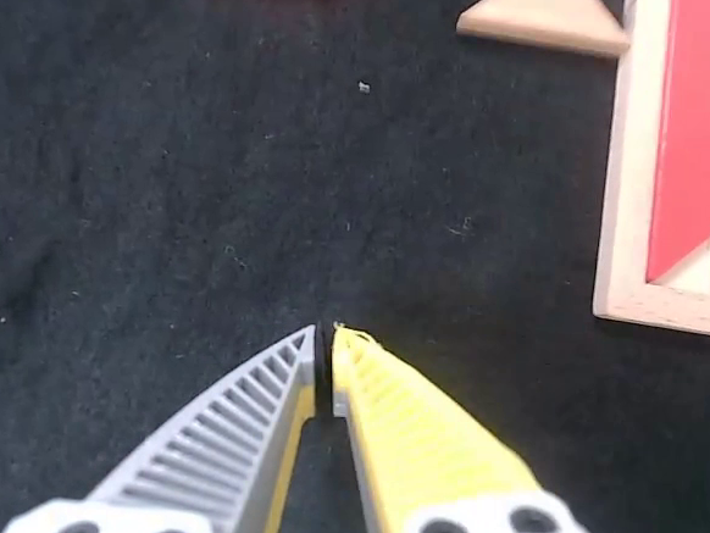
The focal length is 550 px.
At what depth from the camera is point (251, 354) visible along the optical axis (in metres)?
0.155

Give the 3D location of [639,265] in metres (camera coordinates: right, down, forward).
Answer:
(0.078, 0.000, 0.153)

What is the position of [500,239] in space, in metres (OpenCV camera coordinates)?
(0.041, -0.008, 0.158)

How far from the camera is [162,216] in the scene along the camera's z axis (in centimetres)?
15.9

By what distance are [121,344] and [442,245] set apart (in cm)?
9.5

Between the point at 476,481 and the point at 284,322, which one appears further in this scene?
the point at 284,322

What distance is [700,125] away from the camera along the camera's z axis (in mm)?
157

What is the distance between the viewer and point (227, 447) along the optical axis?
0.302ft

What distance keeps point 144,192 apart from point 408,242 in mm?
78

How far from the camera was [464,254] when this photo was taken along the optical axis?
6.20 inches

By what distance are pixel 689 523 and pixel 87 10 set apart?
0.226 metres

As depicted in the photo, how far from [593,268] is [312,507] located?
0.334ft

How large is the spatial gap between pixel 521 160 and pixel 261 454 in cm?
11.1

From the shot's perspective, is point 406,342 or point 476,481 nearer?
point 476,481

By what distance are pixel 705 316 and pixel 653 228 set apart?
0.090 ft

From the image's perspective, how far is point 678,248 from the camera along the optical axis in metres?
0.153

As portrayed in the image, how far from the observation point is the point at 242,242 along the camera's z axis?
15.8 cm

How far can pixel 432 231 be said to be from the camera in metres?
0.158

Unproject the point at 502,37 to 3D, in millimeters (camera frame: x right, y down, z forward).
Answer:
(43, -67, 163)

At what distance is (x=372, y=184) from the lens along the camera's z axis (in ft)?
0.523

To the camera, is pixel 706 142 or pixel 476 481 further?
pixel 706 142
